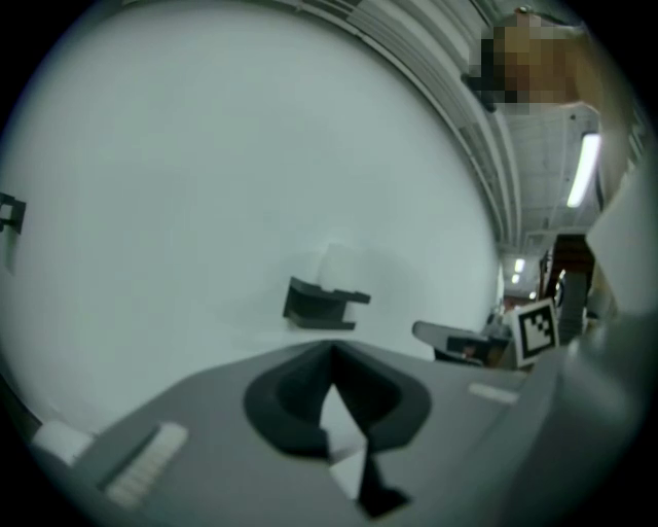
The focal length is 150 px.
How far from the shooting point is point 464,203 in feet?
3.153

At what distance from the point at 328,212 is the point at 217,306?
333 mm

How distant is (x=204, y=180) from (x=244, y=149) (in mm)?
112

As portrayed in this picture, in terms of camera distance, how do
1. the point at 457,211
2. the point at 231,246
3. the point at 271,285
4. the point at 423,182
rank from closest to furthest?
the point at 231,246 < the point at 271,285 < the point at 423,182 < the point at 457,211

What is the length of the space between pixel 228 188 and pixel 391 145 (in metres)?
0.602

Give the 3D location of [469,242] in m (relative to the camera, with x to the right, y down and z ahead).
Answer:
(1.132, -0.168, 1.014)

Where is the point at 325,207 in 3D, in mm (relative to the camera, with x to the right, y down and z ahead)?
(-14, -141, 380)

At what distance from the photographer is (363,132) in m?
0.439

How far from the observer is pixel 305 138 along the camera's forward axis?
344 mm

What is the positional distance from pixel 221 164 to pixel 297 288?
312 millimetres

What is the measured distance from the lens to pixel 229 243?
0.914 feet

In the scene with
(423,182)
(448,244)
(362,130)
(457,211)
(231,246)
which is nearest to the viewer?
(231,246)

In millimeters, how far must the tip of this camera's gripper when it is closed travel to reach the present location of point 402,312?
538

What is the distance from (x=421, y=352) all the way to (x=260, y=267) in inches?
33.14

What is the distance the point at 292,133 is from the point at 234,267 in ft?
1.177

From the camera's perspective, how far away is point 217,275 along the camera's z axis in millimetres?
268

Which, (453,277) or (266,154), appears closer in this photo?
(266,154)

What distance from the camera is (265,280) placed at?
0.317 meters

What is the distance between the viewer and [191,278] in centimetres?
24.3

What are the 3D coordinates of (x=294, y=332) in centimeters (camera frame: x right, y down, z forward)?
(-8.7, 16.9, 35.1)

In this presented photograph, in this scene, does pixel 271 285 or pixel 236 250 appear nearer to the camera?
pixel 236 250

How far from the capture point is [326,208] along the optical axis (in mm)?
382

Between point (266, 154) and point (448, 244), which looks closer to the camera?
point (266, 154)

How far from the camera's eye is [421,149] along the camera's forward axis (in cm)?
63.1

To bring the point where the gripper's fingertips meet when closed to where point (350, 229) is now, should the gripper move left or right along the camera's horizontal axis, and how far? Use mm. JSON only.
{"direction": "right", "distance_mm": 45}

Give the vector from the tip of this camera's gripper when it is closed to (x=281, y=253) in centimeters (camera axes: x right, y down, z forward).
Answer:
(-11.7, -7.4, 22.2)

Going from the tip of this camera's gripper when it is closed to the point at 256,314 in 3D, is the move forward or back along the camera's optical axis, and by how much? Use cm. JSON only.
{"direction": "forward", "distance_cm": 19.8}
